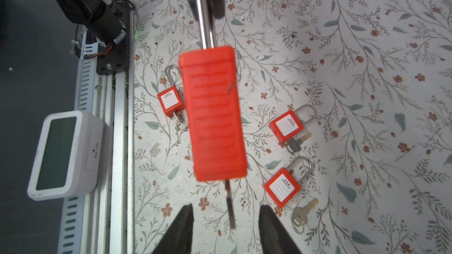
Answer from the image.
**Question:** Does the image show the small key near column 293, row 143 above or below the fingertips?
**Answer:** Above.

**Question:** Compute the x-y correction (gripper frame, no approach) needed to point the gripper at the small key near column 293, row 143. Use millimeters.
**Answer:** Right 122 mm, then down 81 mm.

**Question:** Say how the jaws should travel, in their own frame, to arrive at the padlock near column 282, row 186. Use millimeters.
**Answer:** Right 89 mm, then down 118 mm, then forward 126 mm.

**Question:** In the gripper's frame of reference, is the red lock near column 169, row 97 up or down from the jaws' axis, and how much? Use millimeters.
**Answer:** Down 23 mm.

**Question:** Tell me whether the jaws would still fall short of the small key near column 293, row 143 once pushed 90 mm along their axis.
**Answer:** Yep.

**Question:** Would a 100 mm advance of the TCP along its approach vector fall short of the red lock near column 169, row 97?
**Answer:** Yep.

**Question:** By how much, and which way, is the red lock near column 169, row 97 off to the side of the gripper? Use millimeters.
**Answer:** Left 106 mm.

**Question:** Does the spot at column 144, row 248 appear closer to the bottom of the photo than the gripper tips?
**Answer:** Yep.

